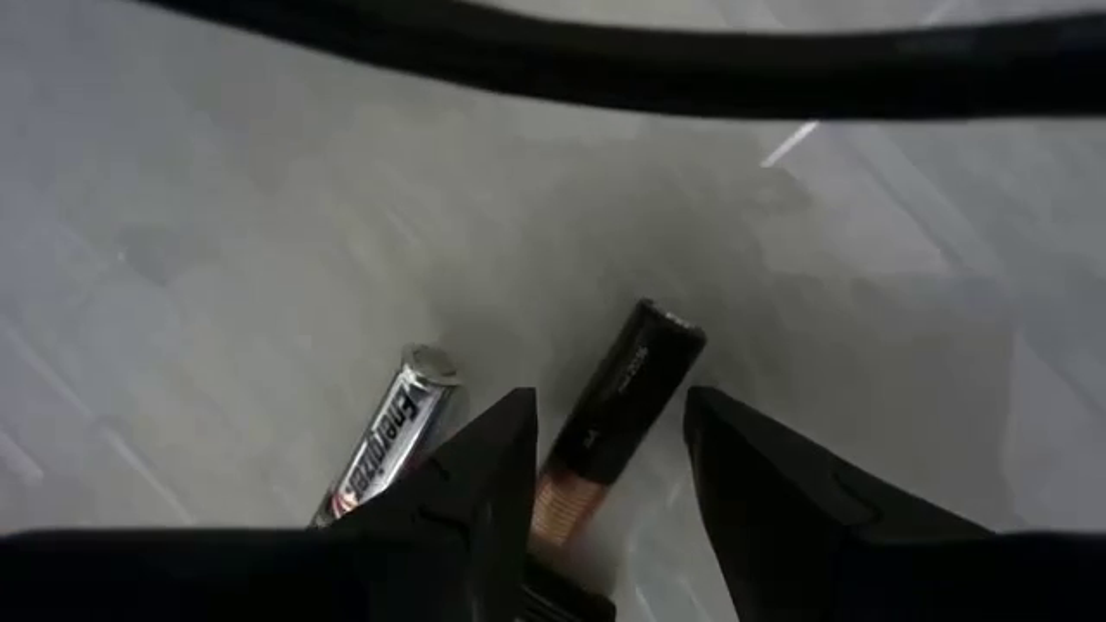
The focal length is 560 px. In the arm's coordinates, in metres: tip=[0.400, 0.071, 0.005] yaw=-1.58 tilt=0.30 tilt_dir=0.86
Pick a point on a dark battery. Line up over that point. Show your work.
Dark battery: pixel (626, 389)
Going straight down, the gripper lands at: (608, 413)
Offset right in the picture ≈ 0.005 m
Offset up in the picture ≈ 0.010 m
Picture right, in the arm's axes = (cos(yaw), sin(yaw)) = (cos(-1.58), sin(-1.58)) = (-0.009, -1.000)
Picture up, in the arm's axes = (-sin(yaw), cos(yaw)) = (1.000, -0.009)
Move = offset right * picture right + offset up * picture up = 0.005 * (-0.009, -1.000) + 0.010 * (1.000, -0.009) = (0.010, -0.005) m
Goal = tip + move = (0.400, 0.071) + (0.010, -0.005) = (0.410, 0.066) m
Length of the move = sqrt(0.010^2 + (-0.005)^2) = 0.011 m
Lined up to begin with (within 0.02 m)? 0.011 < 0.02, so yes
